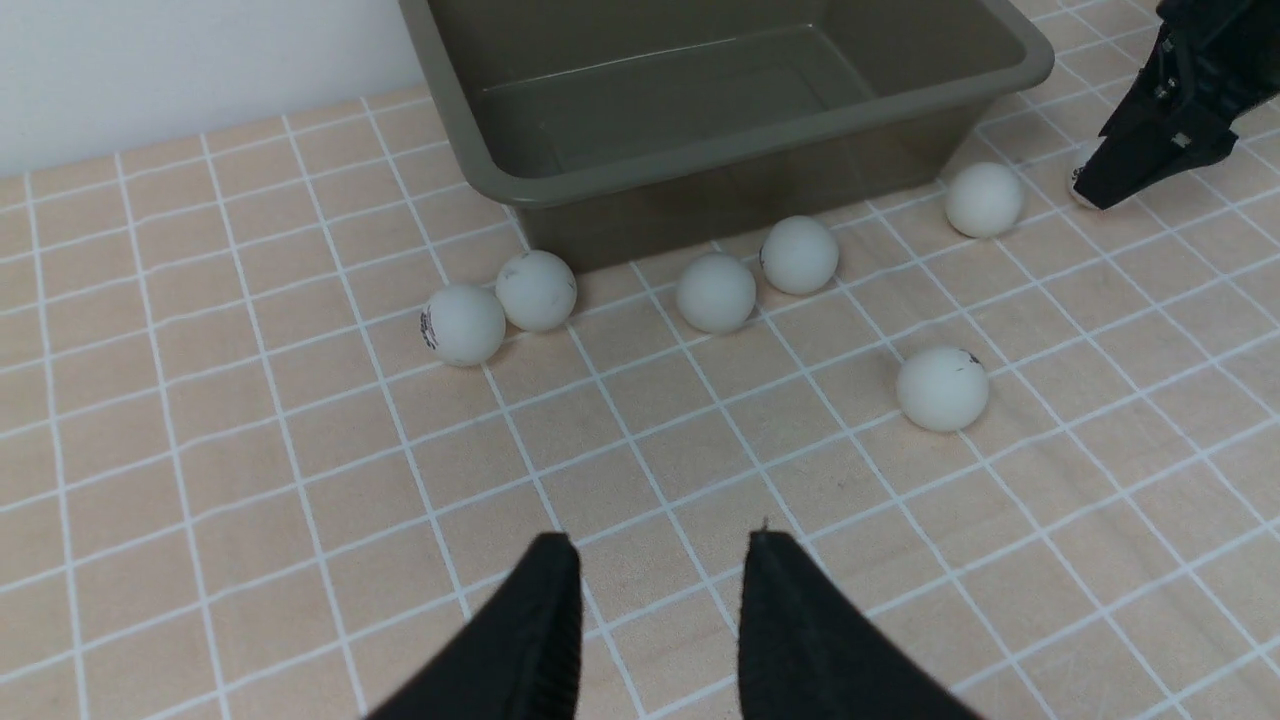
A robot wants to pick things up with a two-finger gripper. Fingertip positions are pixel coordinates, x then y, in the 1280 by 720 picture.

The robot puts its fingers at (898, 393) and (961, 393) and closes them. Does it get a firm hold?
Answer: No

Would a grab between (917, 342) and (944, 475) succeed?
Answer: Yes

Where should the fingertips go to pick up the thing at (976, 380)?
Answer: [[871, 377], [996, 435]]

